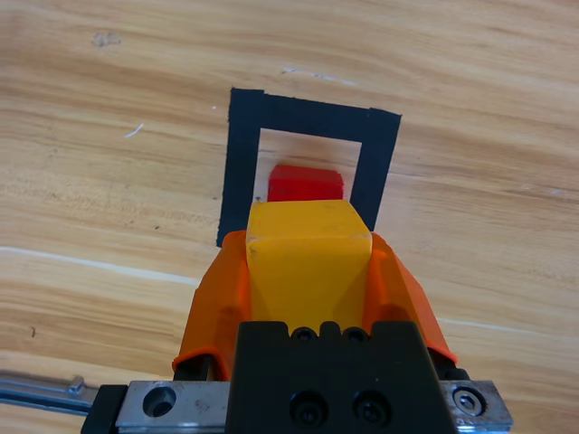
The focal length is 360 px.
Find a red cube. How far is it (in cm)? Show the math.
Position in the image: (306, 183)
Opposite edges: (269, 183), (343, 183)
Apparent span = 343 - 269 = 74 px
Real span ≈ 4.3 cm
Depth = focal length * real span / apparent span = 360 * 4.3 / 74 = 20.9 cm
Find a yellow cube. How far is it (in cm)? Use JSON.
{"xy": [308, 262], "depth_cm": 11.9}
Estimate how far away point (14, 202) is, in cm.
24.1
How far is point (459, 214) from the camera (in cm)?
22.7
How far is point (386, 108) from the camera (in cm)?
21.0
